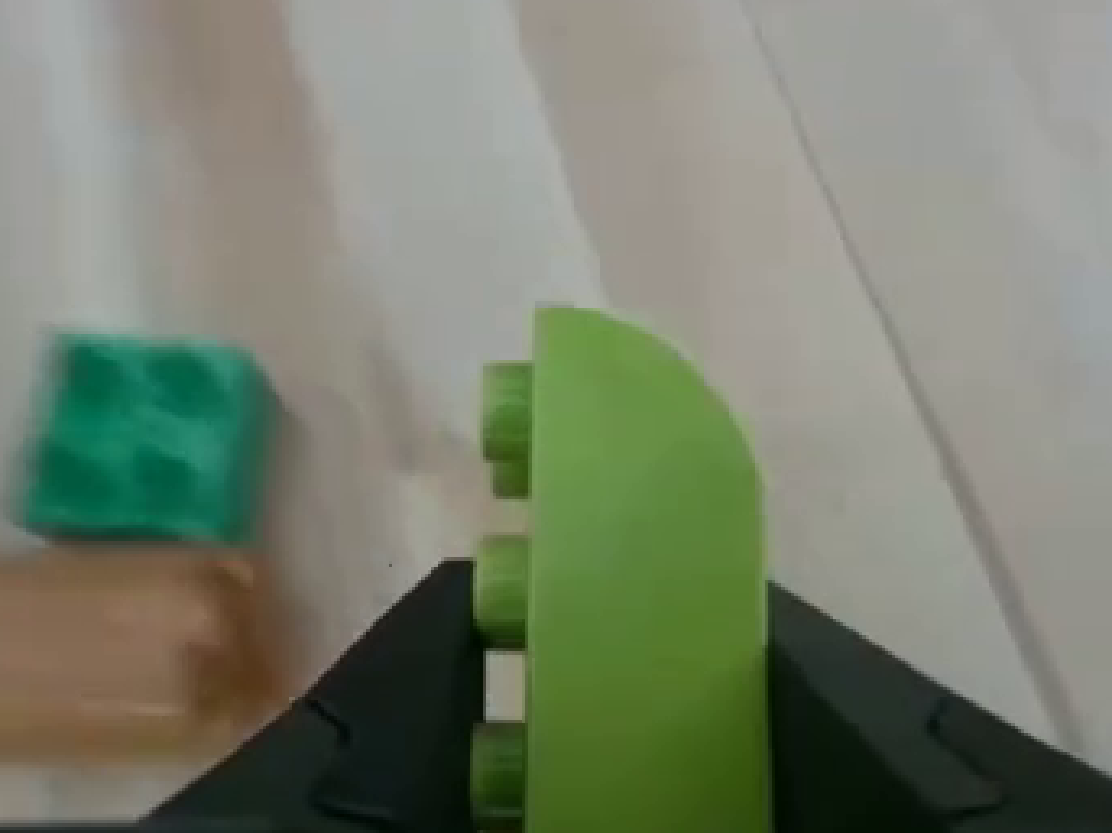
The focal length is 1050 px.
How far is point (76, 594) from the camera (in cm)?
14.5
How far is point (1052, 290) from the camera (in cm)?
18.5
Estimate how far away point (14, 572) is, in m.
0.147
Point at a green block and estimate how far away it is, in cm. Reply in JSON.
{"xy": [147, 452], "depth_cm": 16.0}
